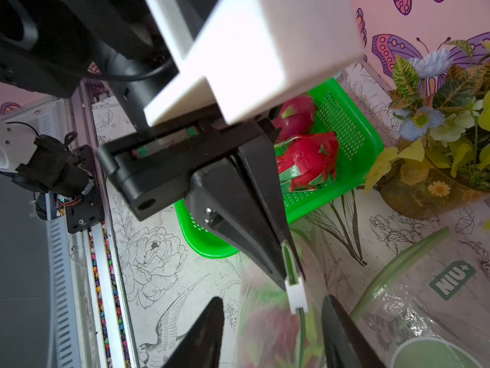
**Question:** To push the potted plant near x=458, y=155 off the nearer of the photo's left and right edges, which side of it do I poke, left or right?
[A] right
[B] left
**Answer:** B

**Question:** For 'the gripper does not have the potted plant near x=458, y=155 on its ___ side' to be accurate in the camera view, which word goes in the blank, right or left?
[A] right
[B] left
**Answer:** B

